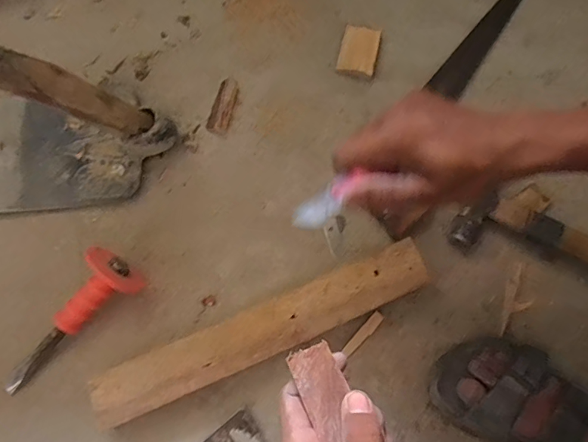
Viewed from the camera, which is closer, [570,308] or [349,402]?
[349,402]

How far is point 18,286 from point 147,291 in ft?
0.54

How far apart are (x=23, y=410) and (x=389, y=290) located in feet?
1.48

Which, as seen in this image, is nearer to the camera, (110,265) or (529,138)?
(529,138)

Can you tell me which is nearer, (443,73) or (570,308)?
(570,308)

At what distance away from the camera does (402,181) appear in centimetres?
28.9

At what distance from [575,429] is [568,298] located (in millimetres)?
157

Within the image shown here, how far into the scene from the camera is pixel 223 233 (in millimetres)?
554

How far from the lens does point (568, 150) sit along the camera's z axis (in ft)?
0.95

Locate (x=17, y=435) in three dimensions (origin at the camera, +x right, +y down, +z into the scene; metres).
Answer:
(-0.318, 0.246, 0.485)

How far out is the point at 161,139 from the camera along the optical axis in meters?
0.54

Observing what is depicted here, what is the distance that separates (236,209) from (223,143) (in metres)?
0.10

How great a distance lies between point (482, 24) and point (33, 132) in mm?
675

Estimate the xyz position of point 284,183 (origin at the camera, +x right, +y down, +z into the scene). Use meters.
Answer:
(-0.013, -0.051, 0.571)

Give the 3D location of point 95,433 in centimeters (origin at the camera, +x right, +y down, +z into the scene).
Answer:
(-23.0, 24.6, 48.7)

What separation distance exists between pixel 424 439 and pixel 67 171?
0.56 meters

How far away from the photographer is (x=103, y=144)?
0.56 metres

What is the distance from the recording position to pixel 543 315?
53.1cm

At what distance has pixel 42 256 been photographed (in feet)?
1.77

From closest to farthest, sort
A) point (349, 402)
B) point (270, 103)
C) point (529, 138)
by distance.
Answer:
1. point (349, 402)
2. point (529, 138)
3. point (270, 103)

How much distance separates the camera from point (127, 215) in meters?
0.55

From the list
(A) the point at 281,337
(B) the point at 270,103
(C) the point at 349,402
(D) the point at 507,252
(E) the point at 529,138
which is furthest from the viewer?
(B) the point at 270,103

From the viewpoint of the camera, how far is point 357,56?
594mm
